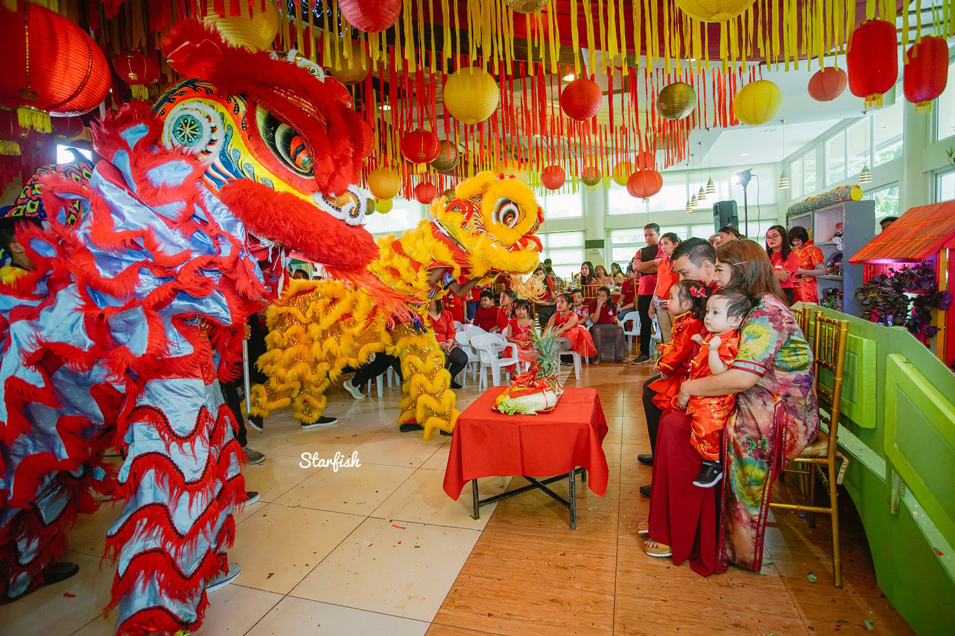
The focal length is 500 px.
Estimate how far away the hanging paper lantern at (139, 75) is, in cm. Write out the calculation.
Endpoints: (136, 51), (136, 100)
Actual span ≈ 31.2 cm
Apparent span = 100 − 51 = 49 px
Depth = focal length × actual span ÷ apparent span = 500 × 31.2 ÷ 49 = 318.4 cm
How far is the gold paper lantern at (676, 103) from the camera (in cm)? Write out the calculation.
Endpoints: (656, 100), (696, 100)
Actual span ≈ 30.1 cm
Apparent span = 696 − 656 = 40 px
Depth = focal length × actual span ÷ apparent span = 500 × 30.1 ÷ 40 = 376.2 cm
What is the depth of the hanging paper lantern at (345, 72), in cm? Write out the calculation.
Endpoints: (364, 50), (337, 80)
Actual span ≈ 30.1 cm
Apparent span = √((364 − 337)² + (80 − 50)²) = 40 px
Depth = focal length × actual span ÷ apparent span = 500 × 30.1 ÷ 40 = 376.2 cm
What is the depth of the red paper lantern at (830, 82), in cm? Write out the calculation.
Endpoints: (808, 84), (847, 84)
Actual span ≈ 29.3 cm
Apparent span = 847 − 808 = 39 px
Depth = focal length × actual span ÷ apparent span = 500 × 29.3 ÷ 39 = 375.6 cm
